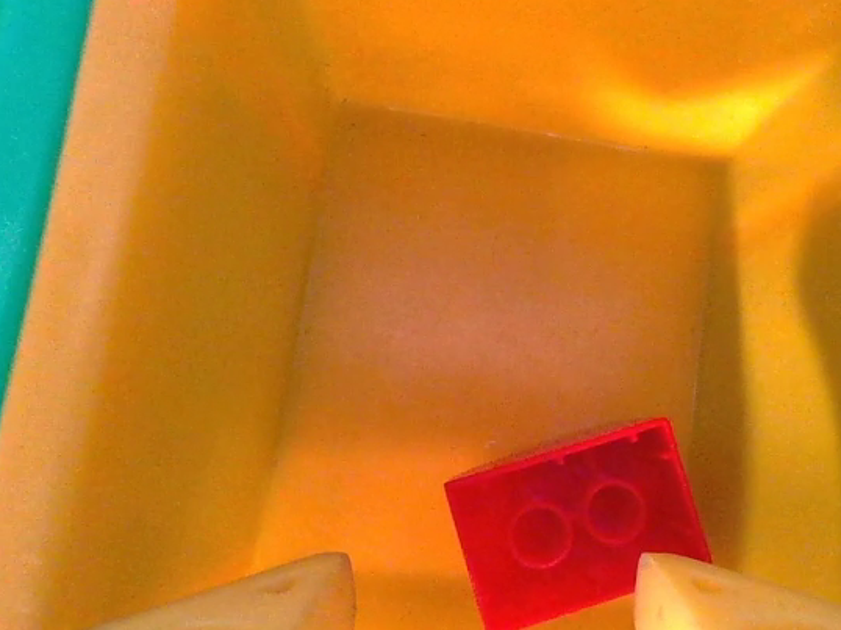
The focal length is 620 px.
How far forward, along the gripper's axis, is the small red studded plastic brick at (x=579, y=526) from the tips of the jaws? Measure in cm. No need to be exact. 2 cm
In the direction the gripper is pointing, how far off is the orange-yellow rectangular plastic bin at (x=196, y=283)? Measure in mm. 16 mm
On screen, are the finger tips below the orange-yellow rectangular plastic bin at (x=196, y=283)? yep
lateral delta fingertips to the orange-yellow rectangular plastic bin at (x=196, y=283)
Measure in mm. left 44 mm
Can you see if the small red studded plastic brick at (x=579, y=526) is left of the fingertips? nope
